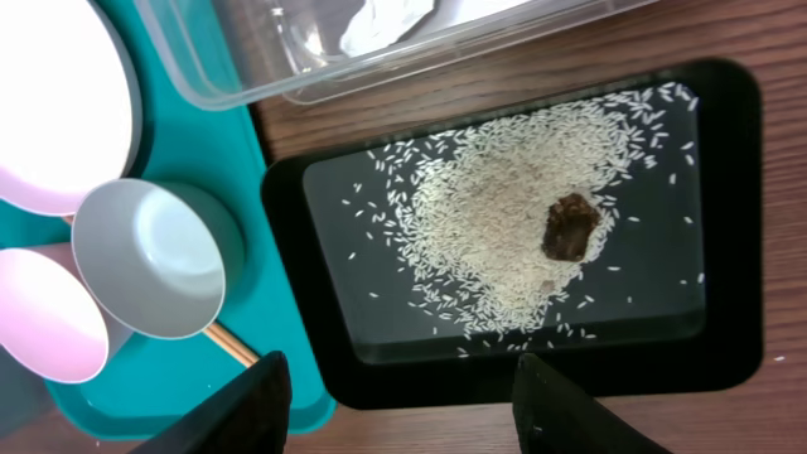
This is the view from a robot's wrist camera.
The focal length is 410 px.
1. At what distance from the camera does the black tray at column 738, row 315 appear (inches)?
9.6 inches
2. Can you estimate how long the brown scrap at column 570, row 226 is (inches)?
1.7 inches
